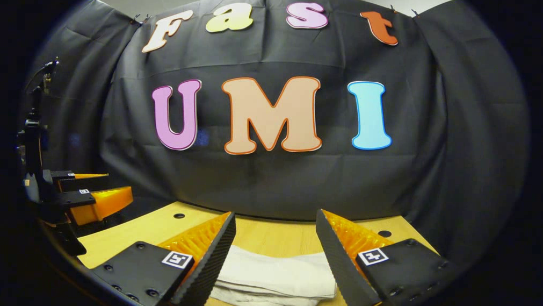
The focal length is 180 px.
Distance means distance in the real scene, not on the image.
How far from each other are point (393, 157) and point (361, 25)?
60.9 cm

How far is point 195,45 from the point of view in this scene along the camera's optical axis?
51.0 cm

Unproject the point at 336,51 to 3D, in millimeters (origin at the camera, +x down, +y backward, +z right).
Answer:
(-395, -470, 225)

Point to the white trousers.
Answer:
[277, 280]

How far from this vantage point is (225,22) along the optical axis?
489 mm

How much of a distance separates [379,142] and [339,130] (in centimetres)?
16.2

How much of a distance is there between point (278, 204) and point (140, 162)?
61.5 cm

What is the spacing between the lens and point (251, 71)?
52.5 centimetres

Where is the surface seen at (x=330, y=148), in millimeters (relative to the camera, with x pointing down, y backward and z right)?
(-15, -555, 198)

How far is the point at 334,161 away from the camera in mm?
560

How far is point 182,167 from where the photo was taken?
63.6 centimetres

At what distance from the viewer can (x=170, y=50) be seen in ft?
1.628

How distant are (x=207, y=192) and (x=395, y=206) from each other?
0.790 meters

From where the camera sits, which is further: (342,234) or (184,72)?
(184,72)

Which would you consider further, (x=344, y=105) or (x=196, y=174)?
(x=196, y=174)

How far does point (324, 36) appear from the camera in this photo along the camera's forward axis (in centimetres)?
46.3

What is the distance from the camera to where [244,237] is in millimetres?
566

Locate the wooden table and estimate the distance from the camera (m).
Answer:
(264, 232), 0.600 m

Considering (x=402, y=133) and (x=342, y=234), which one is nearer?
(x=342, y=234)
